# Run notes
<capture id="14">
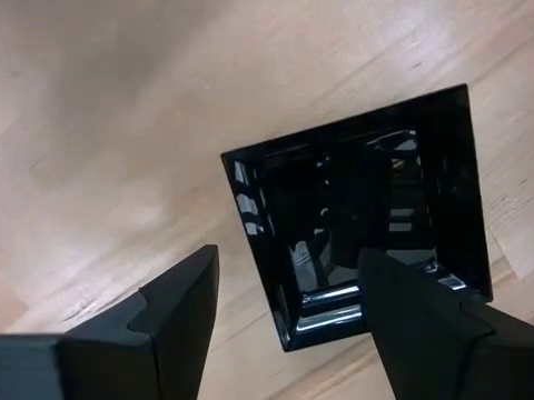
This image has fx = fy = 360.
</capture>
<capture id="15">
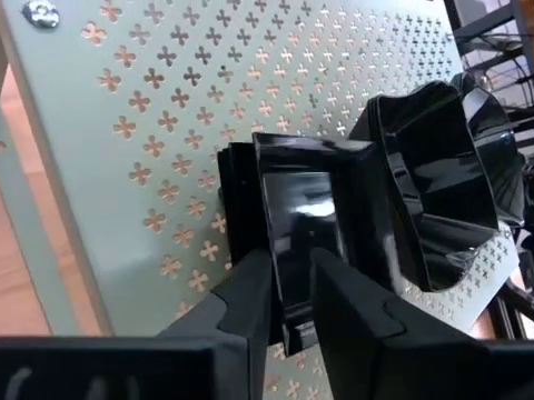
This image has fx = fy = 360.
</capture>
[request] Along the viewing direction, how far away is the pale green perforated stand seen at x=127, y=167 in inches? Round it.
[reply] About 4 inches
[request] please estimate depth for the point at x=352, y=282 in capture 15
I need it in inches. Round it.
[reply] About 3 inches
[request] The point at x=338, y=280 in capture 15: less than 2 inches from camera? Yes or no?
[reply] No
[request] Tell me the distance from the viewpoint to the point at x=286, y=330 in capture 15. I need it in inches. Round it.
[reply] About 4 inches
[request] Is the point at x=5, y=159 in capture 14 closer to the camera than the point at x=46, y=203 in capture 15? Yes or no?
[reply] Yes
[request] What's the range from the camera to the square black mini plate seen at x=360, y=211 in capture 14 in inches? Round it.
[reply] About 4 inches
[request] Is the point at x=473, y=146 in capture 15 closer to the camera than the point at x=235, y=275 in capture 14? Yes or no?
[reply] No
